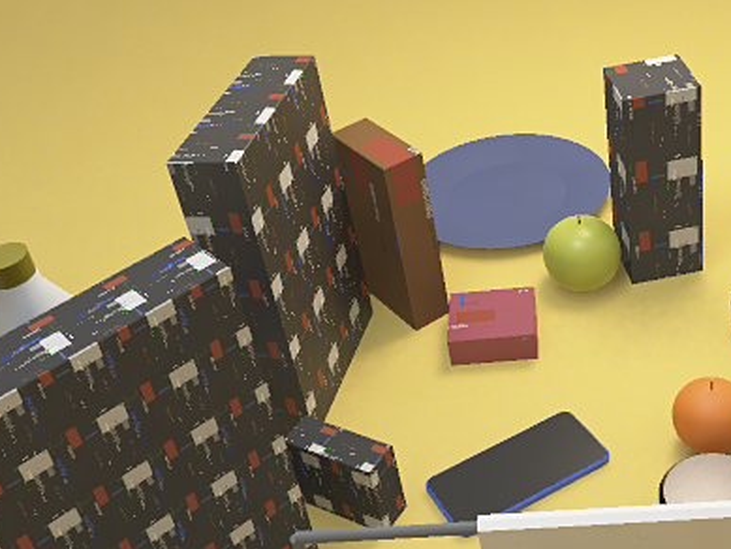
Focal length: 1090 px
- What distance separates the plate at x=512, y=188 from the box at x=493, y=326 (millimeters)? Return JSON.
- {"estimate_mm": 278}
- The box at x=493, y=326 or the plate at x=512, y=188: which one is nearer the camera? Return JSON.
- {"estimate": "box"}
- From the camera, how far is pixel x=322, y=435 (millimeters)? Return JSON.
- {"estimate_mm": 878}
- Which one's further back, pixel x=500, y=140 or pixel x=570, y=269? Return JSON.
- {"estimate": "pixel x=500, y=140"}
- Pixel x=126, y=393 nearer to the lens than pixel x=701, y=423? Return JSON.
- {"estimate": true}
